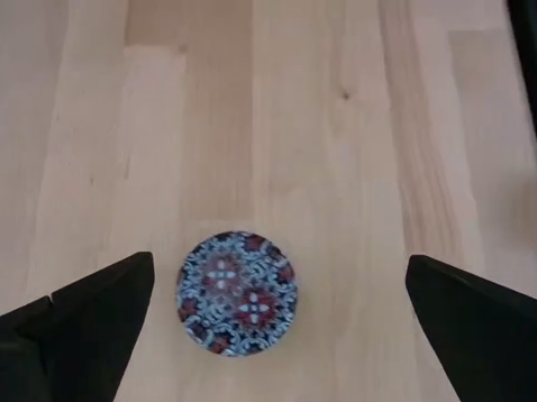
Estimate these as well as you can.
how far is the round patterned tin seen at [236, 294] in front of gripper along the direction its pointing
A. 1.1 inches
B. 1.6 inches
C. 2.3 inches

C. 2.3 inches

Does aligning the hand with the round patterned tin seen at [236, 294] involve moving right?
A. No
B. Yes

A. No

